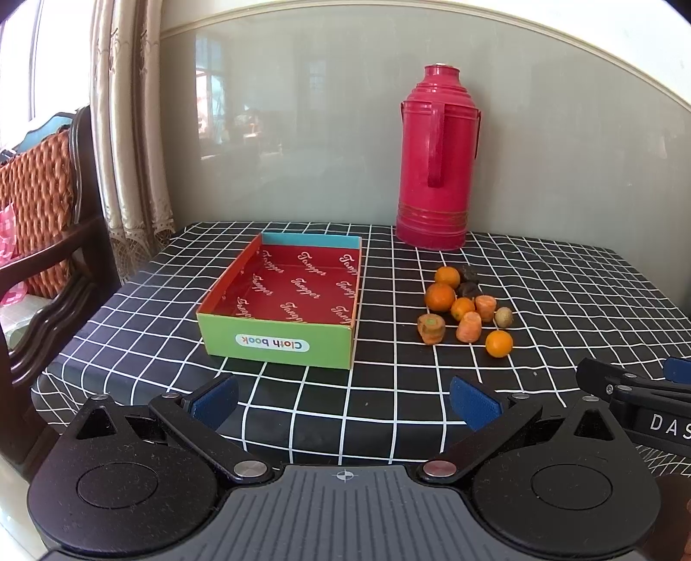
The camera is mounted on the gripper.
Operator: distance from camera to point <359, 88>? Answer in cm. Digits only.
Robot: 57.7
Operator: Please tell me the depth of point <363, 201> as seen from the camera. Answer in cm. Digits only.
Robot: 70.1
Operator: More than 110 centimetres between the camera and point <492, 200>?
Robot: Nope.
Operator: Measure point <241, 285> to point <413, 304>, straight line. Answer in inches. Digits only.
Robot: 9.3
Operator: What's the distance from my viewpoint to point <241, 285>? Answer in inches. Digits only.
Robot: 16.9
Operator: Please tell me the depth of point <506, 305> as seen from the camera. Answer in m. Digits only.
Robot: 0.427
